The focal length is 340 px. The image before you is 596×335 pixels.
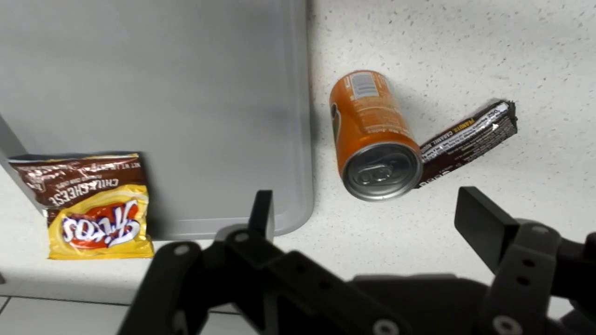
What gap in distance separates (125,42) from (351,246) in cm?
34.1

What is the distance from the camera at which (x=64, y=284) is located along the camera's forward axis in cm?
50.4

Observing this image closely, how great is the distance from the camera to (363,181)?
0.23 metres

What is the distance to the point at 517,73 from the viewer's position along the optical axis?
291 millimetres

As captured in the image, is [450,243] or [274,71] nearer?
[274,71]

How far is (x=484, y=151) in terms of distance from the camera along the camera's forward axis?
31.1 cm

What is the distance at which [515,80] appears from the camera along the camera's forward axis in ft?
0.97

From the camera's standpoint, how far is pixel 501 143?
1.018ft

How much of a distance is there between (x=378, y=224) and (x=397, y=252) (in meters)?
0.07

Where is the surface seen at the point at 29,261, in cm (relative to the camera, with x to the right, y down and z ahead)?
(-37.0, 13.3, 46.3)

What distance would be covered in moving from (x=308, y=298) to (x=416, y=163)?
6.57 inches

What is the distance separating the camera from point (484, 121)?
301 millimetres

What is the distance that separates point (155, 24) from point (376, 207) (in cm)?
29.0

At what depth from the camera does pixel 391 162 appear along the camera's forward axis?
0.22m

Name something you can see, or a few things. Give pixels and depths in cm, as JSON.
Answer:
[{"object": "slim orange metal can", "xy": [368, 111], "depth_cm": 23.6}, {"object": "dark brown wrapped bar", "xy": [470, 139], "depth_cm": 30.8}]

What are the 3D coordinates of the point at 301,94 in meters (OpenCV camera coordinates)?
(0.001, -0.058, 0.287)

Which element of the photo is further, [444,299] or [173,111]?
[173,111]

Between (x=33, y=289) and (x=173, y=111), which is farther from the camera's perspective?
(x=33, y=289)
